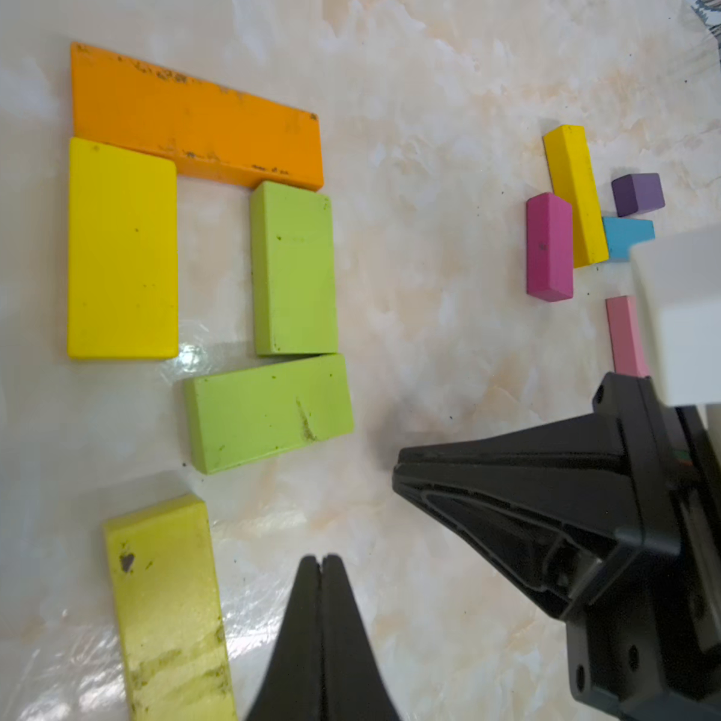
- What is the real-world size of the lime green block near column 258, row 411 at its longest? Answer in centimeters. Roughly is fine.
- Approximately 6 centimeters.
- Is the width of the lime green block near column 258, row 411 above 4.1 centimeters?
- Nope.
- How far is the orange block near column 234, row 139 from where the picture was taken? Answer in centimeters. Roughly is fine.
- Approximately 14 centimeters.
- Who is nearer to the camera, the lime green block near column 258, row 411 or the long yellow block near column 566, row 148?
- The lime green block.
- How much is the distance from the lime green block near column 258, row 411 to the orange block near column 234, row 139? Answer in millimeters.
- Approximately 91 millimeters.
